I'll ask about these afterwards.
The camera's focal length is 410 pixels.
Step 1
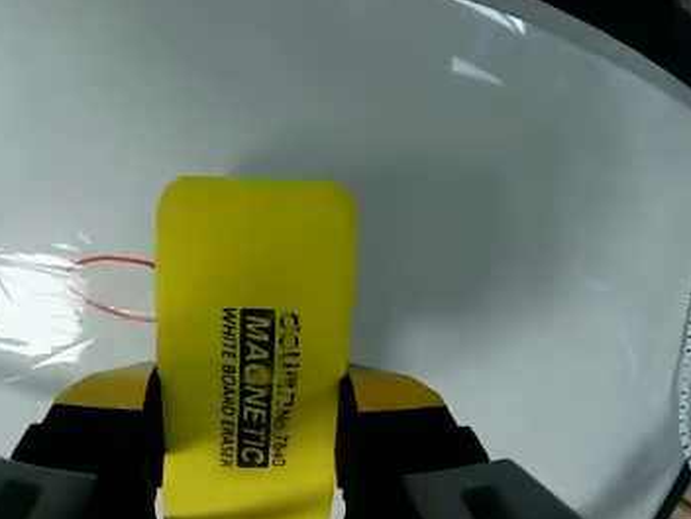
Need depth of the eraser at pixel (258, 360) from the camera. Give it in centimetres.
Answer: 9.0
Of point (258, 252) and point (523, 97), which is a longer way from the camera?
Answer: point (523, 97)
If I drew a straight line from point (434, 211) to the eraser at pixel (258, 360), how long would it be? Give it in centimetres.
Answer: 10.0
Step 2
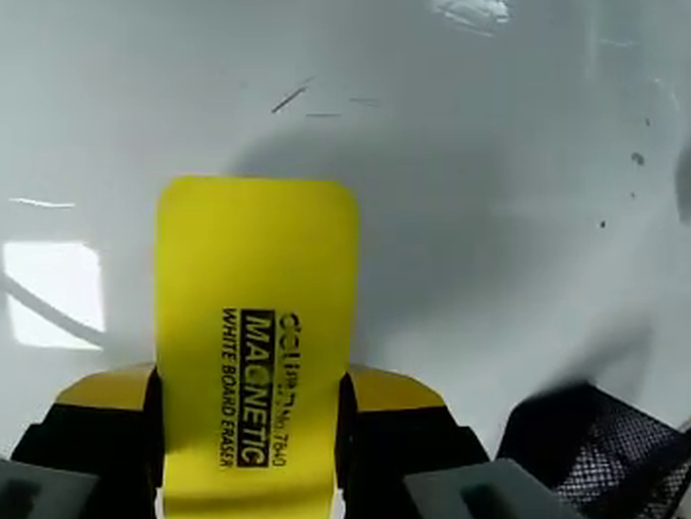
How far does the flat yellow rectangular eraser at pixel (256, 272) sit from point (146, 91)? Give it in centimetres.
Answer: 9.5
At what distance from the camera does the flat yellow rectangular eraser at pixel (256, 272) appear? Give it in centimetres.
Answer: 9.1
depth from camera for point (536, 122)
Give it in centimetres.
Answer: 18.1
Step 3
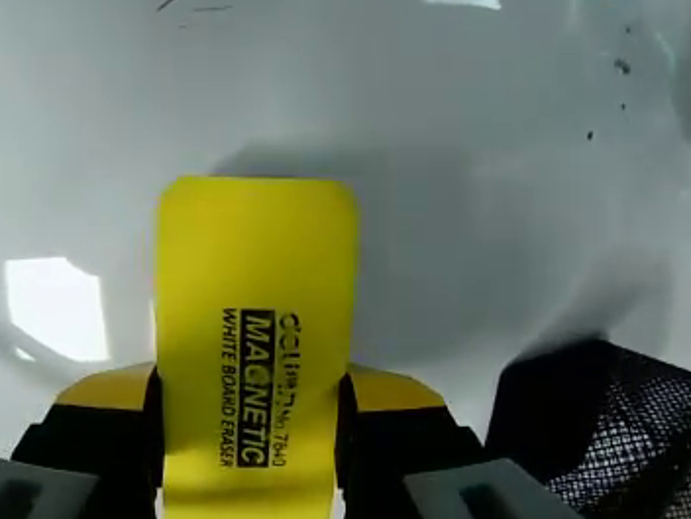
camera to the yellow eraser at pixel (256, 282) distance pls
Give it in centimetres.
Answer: 9.1
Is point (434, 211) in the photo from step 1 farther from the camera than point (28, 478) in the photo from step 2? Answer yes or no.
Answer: Yes.
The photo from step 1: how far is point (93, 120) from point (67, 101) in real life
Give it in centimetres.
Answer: 1.4
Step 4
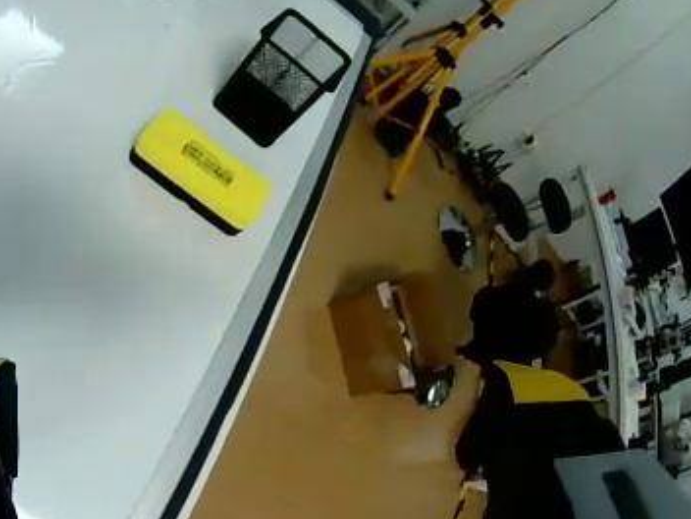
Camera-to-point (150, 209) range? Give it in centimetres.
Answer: 27.7
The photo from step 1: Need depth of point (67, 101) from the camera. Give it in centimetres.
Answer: 12.2
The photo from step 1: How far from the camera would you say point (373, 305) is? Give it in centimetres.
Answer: 16.2
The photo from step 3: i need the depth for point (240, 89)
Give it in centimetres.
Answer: 12.3
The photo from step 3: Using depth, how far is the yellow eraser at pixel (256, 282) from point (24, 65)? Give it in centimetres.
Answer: 11.6
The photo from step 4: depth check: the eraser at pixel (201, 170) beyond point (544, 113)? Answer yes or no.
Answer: No.
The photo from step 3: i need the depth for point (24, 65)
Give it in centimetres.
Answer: 10.1
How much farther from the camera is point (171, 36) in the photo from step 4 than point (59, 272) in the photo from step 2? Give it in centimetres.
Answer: 21.3
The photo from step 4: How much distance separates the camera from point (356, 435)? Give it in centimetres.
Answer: 132.7
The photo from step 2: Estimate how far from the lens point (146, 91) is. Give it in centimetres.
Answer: 13.3
